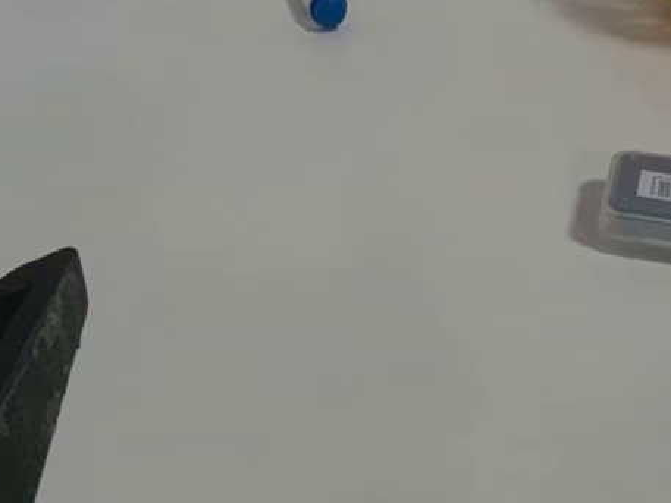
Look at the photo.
### At what distance from the camera does pixel column 40, row 151 appear?
352 millimeters or so.

### At what distance from the camera does pixel column 400, row 358 appear?
261 millimeters or so.

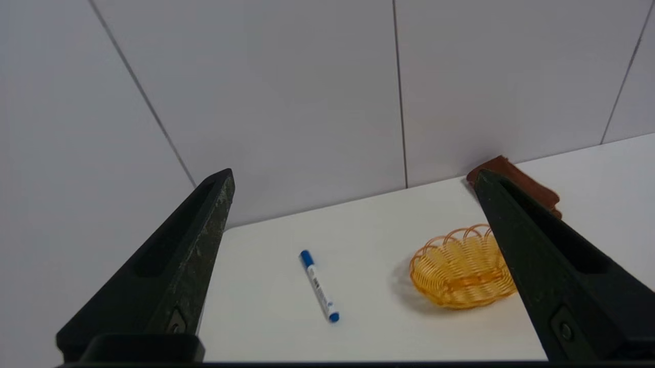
### At what distance from the camera does pixel column 603, row 203 appear?
544 millimeters or so.

### At what distance from the camera does pixel column 509, row 118 appear?
606 millimeters or so.

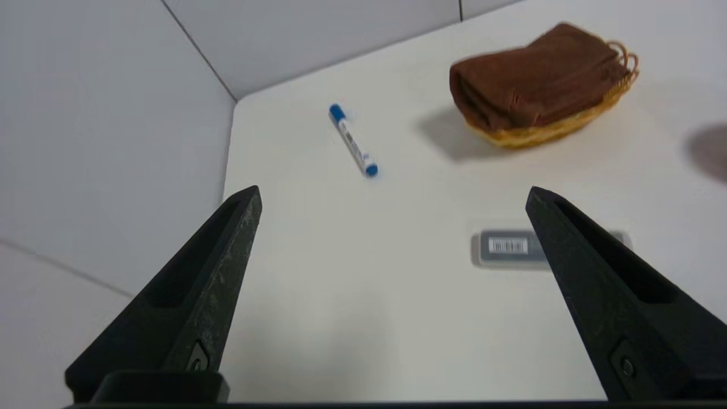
### At what distance from the camera does pixel column 481, row 311 appear?
338 millimeters or so.

### At what distance from the camera does pixel column 337, row 159 appear?
493 millimeters or so.

